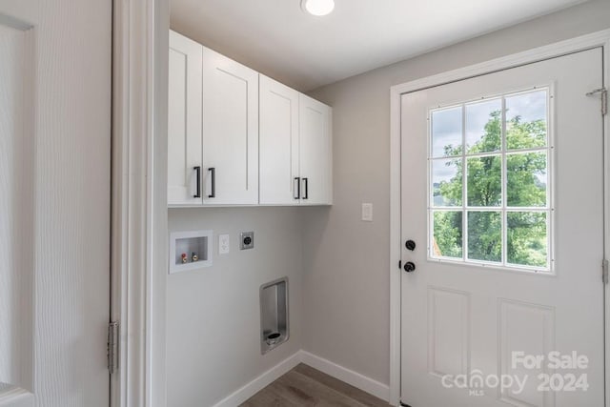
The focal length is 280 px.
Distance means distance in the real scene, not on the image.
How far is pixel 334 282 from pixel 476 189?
119cm

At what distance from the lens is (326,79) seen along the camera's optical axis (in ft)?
6.98

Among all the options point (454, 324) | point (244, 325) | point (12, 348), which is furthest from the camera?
point (244, 325)

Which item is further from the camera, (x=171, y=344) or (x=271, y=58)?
(x=271, y=58)

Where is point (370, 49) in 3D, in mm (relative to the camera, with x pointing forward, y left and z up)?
(1711, -399, 944)

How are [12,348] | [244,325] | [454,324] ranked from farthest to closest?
[244,325], [454,324], [12,348]

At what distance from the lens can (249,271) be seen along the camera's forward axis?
6.49 ft

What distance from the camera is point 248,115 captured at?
1.57 m

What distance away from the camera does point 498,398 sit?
1524 millimetres

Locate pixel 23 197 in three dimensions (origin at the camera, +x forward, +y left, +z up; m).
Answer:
(0.51, 0.51, 0.01)

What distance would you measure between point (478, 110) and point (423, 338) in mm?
1410

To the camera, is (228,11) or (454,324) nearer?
(228,11)

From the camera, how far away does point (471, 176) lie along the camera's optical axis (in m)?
1.60

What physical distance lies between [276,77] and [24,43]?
1760 mm

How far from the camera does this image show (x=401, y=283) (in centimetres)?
185

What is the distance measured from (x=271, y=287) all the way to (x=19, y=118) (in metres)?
1.86

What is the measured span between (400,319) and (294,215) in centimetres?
109

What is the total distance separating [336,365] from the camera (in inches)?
85.0

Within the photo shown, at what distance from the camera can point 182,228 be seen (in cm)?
159

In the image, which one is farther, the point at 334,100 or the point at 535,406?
the point at 334,100

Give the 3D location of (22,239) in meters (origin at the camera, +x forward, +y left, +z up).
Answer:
(0.50, 0.51, -0.07)

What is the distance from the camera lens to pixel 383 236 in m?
1.93

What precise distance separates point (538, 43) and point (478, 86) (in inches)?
11.7
